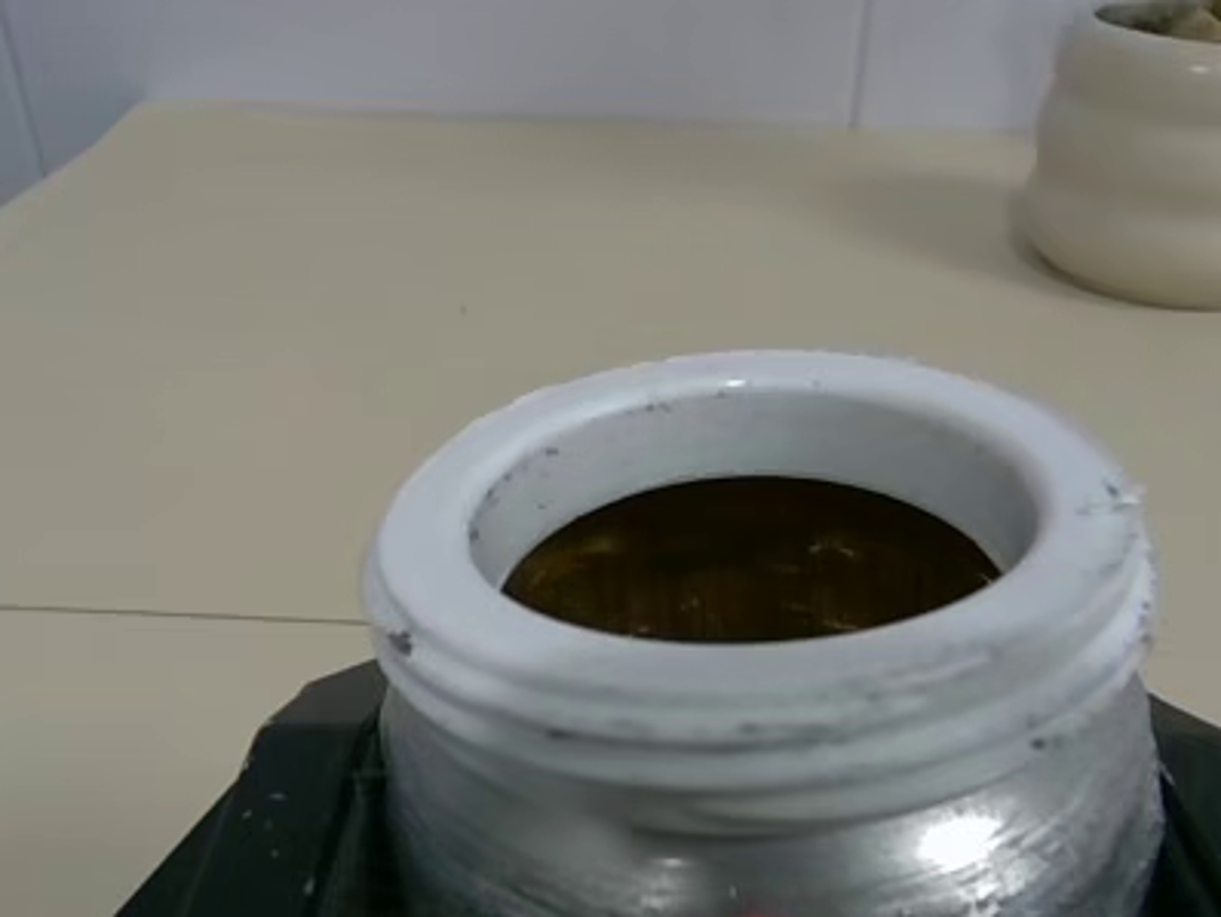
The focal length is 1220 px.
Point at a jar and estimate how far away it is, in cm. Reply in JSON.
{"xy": [915, 789], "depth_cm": 5.7}
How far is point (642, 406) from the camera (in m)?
0.078
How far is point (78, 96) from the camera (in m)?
0.632
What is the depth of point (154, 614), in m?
0.239
